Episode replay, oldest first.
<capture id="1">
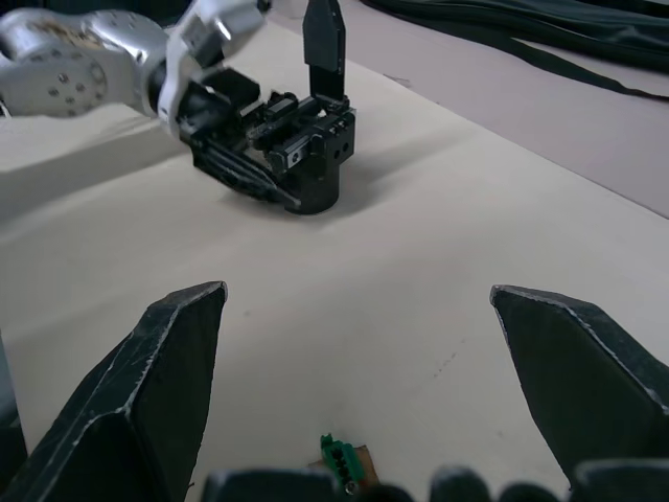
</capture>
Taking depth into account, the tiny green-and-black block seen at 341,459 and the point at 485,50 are 51.1 centimetres apart.
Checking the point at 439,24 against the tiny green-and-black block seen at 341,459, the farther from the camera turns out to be the point at 439,24.
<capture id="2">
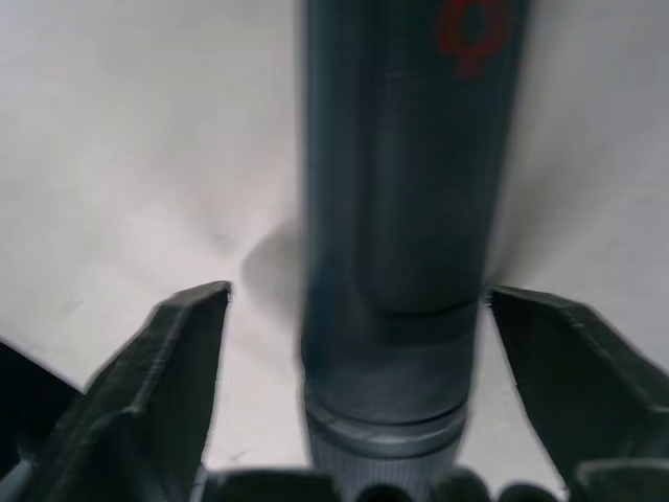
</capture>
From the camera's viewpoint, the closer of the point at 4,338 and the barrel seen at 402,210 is the barrel seen at 402,210.
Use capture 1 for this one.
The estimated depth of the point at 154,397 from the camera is 6.3 centimetres.
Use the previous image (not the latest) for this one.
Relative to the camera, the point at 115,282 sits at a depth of 24.7 centimetres.
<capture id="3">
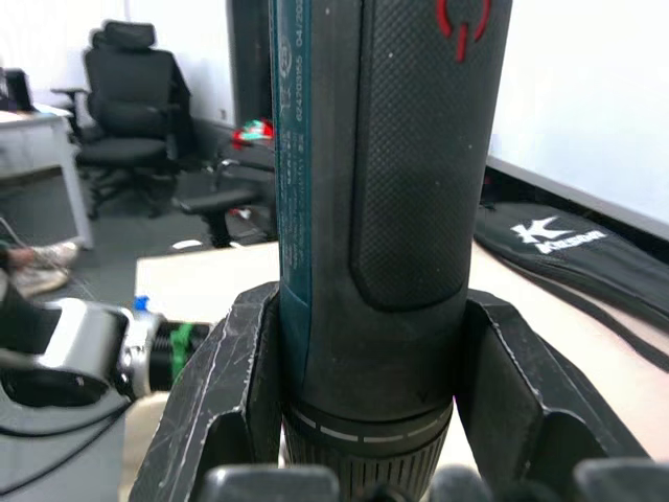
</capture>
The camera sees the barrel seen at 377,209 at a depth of 6.1 centimetres.
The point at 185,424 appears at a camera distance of 5.6 centimetres.
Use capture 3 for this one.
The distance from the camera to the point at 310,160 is 6.1 centimetres.
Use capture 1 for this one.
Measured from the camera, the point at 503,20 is 52.1 centimetres away.
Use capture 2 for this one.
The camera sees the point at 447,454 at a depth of 9.4 centimetres.
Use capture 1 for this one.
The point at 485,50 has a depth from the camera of 50.9 centimetres.
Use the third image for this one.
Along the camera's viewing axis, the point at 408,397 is 7.4 centimetres out.
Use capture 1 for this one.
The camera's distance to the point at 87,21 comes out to 29.5 centimetres.
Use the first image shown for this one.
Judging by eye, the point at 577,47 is 48.3 centimetres from the camera.
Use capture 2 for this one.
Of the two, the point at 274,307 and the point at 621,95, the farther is the point at 274,307.
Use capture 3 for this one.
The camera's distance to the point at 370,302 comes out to 6.6 centimetres.
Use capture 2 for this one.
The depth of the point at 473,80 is 6.4 centimetres.
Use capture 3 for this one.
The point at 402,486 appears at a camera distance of 8.3 centimetres.
